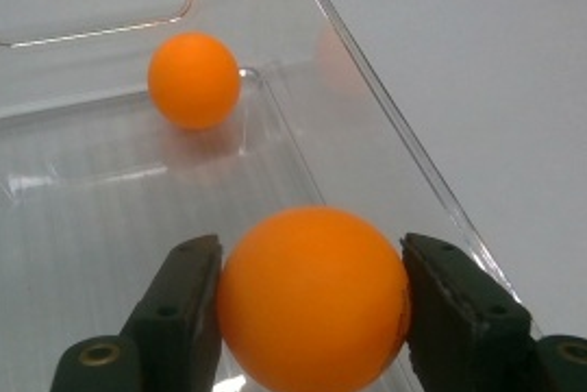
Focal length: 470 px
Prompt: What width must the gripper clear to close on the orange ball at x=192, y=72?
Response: 3.8 cm, roughly.

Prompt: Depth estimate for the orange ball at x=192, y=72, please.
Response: Estimated at 19.0 cm.

